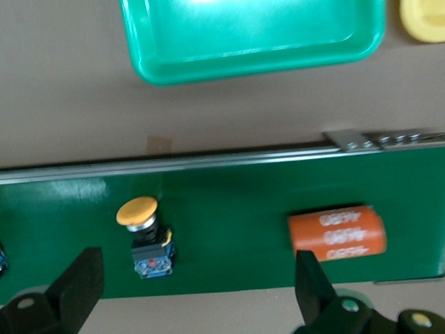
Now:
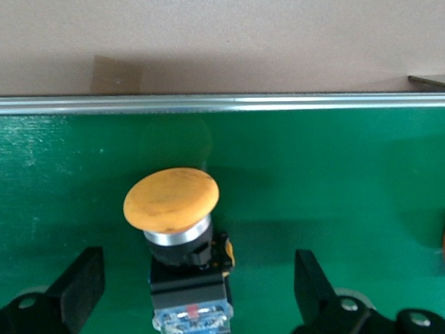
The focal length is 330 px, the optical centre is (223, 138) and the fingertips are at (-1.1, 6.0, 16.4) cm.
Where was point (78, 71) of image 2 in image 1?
[139, 143]
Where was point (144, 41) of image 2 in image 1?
[174, 125]
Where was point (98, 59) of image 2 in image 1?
[149, 137]
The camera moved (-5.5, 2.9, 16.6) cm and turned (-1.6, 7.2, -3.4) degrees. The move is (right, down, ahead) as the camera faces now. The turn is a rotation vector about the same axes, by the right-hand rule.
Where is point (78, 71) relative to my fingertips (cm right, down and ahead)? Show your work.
In image 1: (139, 143)
Lens distortion: small
Corrected for the turn = (139, 143) rotated by (1.6, -7.2, 3.4) degrees = (93, 127)
Parallax in y = 127 - 71 = 56 px
Pixels from centre = 127 - 138 = -11 px
Depth = (focal length × move down - pixels from centre × move ahead) / parallax = (330 × 2.9 - (-11) × 16.6) / 56 = (957 - (-182.6)) / 56 = 1139.6 / 56 = 20.3 cm
Right of the camera = (x - centre x) × depth / focal length = (78 - 223) × 20.3 / 330 = -8.9 cm
Down from the camera = (y - centre y) × depth / focal length = (71 - 138) × 20.3 / 330 = -4.1 cm
Offset = (right, down, depth) - fingertips = (-8.9, -4.1, 20.3) - (-1.1, 6.0, 16.4) = (-7.8, -10.1, 3.9) cm
If I closed now, would that point be between the fingertips? no
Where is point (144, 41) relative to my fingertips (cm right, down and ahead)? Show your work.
In image 1: (174, 125)
Lens distortion: small
Corrected for the turn = (174, 125) rotated by (1.6, -7.2, 3.4) degrees = (132, 111)
Parallax in y = 111 - 41 = 70 px
Pixels from centre = 111 - 138 = -27 px
Depth = (focal length × move down - pixels from centre × move ahead) / parallax = (330 × 2.9 - (-27) × 16.6) / 70 = (957 - (-448.2)) / 70 = 1405.2 / 70 = 20.1 cm
Right of the camera = (x - centre x) × depth / focal length = (144 - 223) × 20.1 / 330 = -4.8 cm
Down from the camera = (y - centre y) × depth / focal length = (41 - 138) × 20.1 / 330 = -5.9 cm
Offset = (right, down, depth) - fingertips = (-4.8, -5.9, 20.1) - (-1.1, 6.0, 16.4) = (-3.7, -11.9, 3.7) cm
If I closed now, would that point be between the fingertips? no
